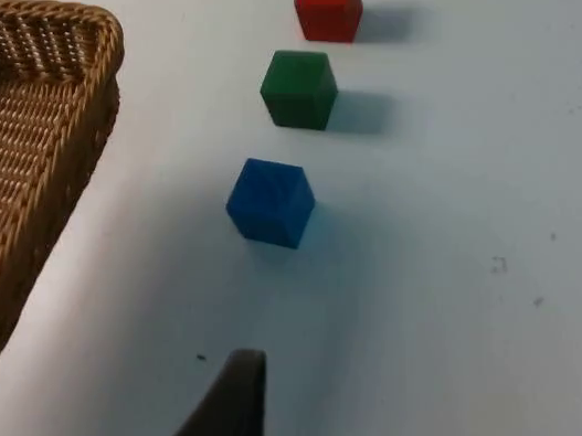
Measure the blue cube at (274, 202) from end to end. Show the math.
Physical size ≈ 6.6 cm
Edge pixels: (232, 193), (310, 210)
Size in pixels = √((310 - 232)² + (210 - 193)²) = 80 px
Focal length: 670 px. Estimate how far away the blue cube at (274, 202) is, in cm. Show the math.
Depth = focal length × physical size / size in pixels = 670 × 6.6 / 80 = 55.3 cm
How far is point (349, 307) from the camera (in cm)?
50.7
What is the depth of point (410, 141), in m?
0.573
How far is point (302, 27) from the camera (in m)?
0.649
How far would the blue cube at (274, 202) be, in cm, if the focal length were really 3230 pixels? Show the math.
Depth = focal length × physical size / size in pixels = 3230 × 6.6 / 80 = 266.5 cm
